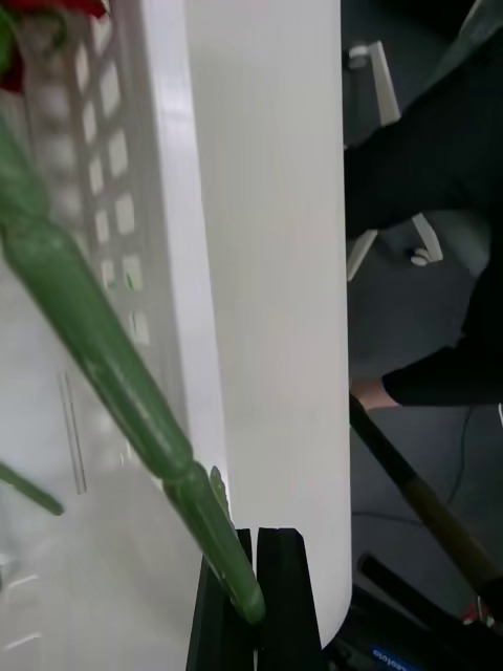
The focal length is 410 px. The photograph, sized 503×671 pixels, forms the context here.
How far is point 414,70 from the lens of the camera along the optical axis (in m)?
1.333

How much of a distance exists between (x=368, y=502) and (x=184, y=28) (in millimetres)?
1577

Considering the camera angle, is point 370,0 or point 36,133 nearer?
point 36,133

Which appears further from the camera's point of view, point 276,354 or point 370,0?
point 370,0

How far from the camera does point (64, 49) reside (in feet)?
0.639

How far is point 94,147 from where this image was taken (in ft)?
0.642

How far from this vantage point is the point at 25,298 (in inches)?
8.41

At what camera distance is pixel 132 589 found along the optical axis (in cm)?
21.8

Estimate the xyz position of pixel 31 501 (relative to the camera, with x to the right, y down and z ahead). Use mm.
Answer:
(-117, 90, 224)

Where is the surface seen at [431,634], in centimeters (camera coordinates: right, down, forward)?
(22.8, 36.7, 50.1)

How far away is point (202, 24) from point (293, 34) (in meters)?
0.070

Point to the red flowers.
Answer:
[100, 346]

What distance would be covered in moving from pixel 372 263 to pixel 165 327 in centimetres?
128.4

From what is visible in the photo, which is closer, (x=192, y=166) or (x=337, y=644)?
(x=192, y=166)

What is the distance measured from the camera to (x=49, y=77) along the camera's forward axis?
20.3 cm

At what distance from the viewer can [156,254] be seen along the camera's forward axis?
15.6cm

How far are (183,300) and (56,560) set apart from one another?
17.7 cm

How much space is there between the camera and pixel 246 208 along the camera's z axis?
28.6 centimetres
